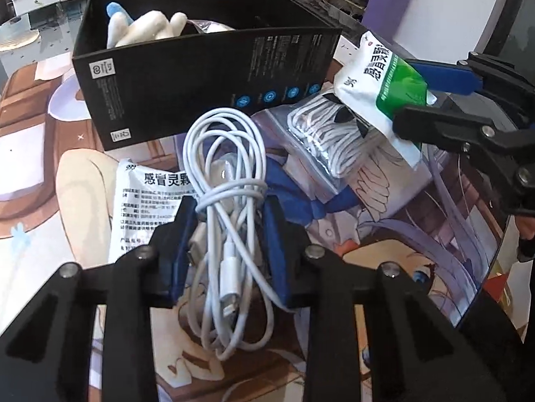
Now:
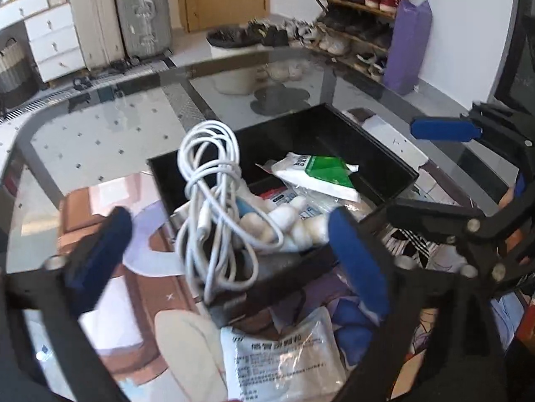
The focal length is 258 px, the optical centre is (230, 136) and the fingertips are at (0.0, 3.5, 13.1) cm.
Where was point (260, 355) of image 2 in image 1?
[154, 194]
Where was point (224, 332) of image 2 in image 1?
[121, 165]
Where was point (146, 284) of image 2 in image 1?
[62, 128]
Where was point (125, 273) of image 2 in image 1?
[47, 120]
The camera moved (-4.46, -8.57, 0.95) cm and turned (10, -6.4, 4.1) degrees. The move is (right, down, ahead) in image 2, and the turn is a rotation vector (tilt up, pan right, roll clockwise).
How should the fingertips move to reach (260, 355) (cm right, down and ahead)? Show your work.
Same point in image 1: (154, 194)
Lens distortion: too large to triangulate
Depth by eye ≈ 12.3 cm
Right of the camera ≈ 2.0 cm
Down from the camera ≈ 14.4 cm
From the fingertips = (right, down, depth) − fingertips = (2.0, 14.4, 12.3) − (0.0, 3.5, 13.1) = (2.0, 10.9, -0.8) cm
Between the fingers? no
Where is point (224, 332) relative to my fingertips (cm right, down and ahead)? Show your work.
Same point in image 1: (121, 165)
Lens distortion: too large to triangulate
Depth by eye ≈ 13.7 cm
Right of the camera ≈ -0.4 cm
Down from the camera ≈ 13.2 cm
From the fingertips = (right, down, depth) − fingertips = (-0.4, 13.2, 13.7) − (0.0, 3.5, 13.1) = (-0.4, 9.7, 0.6) cm
Between the fingers? no
